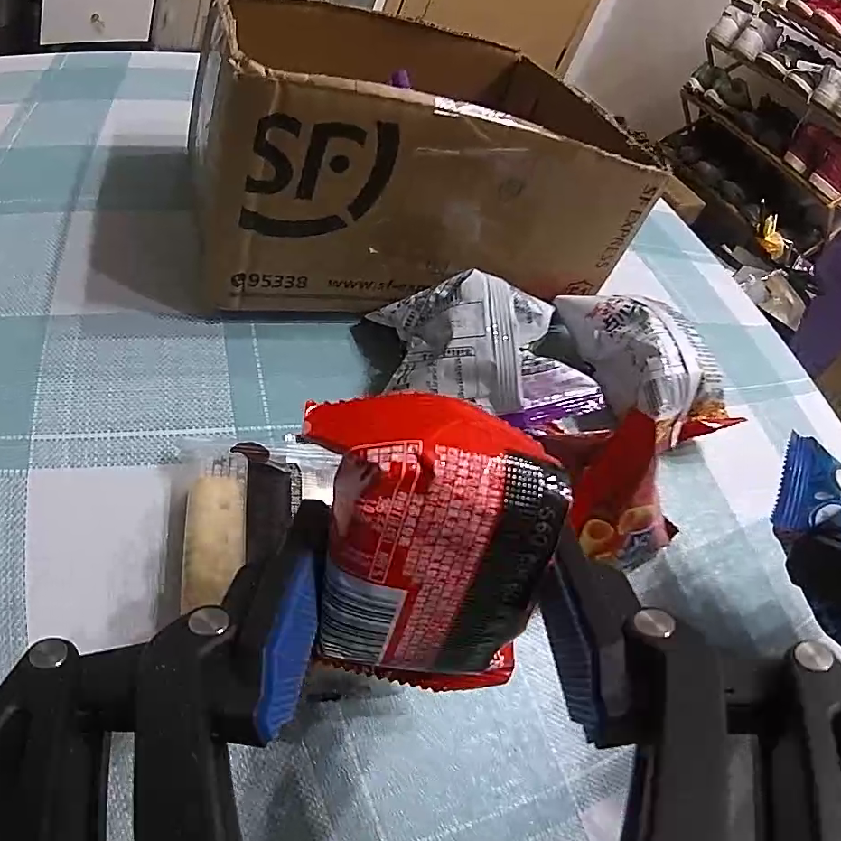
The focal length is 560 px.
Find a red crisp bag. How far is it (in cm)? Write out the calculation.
Location: (448, 513)
Edges: (329, 547), (559, 531)
Apparent span = sqrt((559 - 329)^2 + (547 - 531)^2) = 231 px
Actual span ≈ 4.5 cm
Depth = focal length * actual span / apparent span = 560 * 4.5 / 231 = 10.9 cm
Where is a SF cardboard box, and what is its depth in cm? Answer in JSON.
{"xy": [343, 191], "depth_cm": 21.5}
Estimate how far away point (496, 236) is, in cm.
25.9
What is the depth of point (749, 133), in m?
1.544
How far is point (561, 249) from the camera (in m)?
0.280
